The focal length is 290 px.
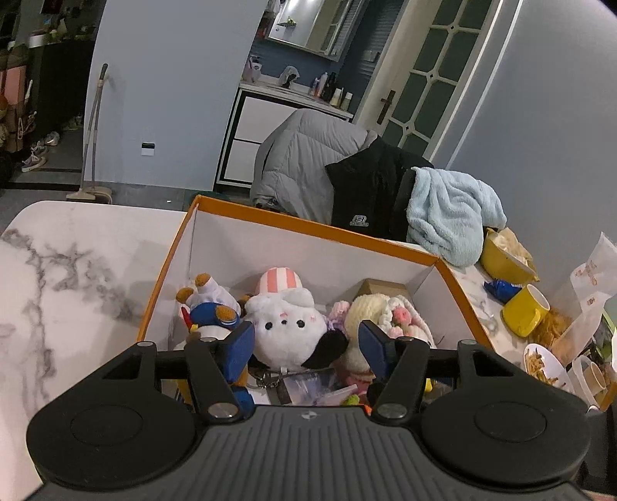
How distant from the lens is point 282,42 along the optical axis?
1592 millimetres

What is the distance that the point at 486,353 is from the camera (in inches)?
3.09

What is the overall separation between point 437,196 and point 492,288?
246 mm

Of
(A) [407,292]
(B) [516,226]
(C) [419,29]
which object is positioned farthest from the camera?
(C) [419,29]

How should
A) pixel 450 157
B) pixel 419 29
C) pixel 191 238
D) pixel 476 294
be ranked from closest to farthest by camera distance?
1. pixel 191 238
2. pixel 476 294
3. pixel 450 157
4. pixel 419 29

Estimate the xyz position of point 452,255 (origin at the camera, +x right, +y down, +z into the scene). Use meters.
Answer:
(0.309, -0.002, 0.561)

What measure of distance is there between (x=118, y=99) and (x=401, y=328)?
1.672 m

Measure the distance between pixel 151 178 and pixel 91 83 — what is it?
722mm

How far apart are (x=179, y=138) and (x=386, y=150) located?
122.3 cm

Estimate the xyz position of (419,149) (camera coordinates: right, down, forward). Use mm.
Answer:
(552, -534, 1282)

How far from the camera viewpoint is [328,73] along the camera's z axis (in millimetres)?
1830

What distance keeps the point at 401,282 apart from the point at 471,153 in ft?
2.931

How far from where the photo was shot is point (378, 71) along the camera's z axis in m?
1.407

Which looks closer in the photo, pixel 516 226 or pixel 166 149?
pixel 516 226

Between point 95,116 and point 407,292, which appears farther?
point 95,116

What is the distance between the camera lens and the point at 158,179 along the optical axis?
1530 mm

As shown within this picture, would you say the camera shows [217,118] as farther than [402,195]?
Yes

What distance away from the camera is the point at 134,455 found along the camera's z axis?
3.9 centimetres

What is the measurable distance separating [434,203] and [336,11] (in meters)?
2.015

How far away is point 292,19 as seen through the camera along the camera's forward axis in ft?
5.079

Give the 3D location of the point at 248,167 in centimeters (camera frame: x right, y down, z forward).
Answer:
(-37.5, -56.5, 172.3)

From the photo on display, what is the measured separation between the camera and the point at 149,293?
0.272 metres

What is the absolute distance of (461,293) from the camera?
0.276 metres
